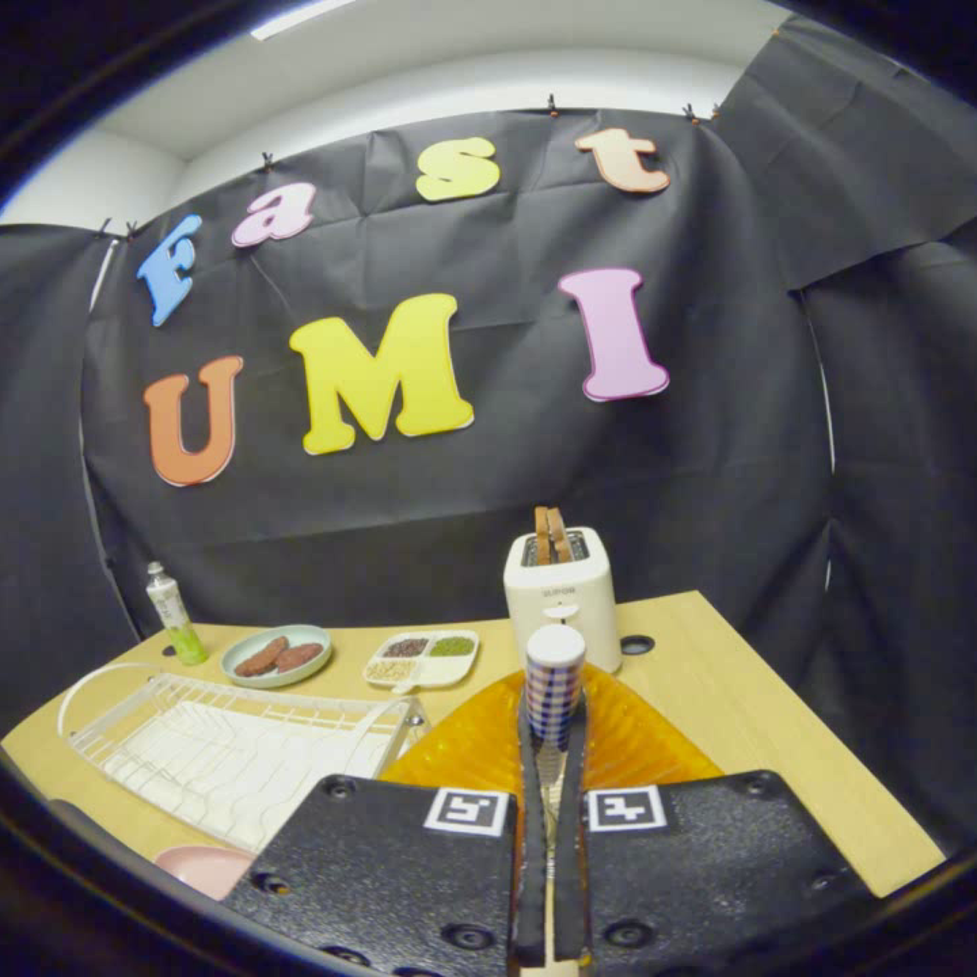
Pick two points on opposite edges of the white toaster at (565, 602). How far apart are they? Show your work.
Real span ≈ 11.9 cm
Edges: (509, 610), (614, 596)
Span in the image = √((614 - 509)² + (610 - 596)²) = 106 px
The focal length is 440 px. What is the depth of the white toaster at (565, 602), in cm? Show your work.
Distance = focal length · real span / span in the image = 440 · 11.9 / 106 = 49.4 cm
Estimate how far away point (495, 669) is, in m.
0.55
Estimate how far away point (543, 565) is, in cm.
50.5
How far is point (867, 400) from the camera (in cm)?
63.7
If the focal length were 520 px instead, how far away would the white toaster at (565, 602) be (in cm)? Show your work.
Distance = focal length · real span / span in the image = 520 · 11.9 / 106 = 58.4 cm
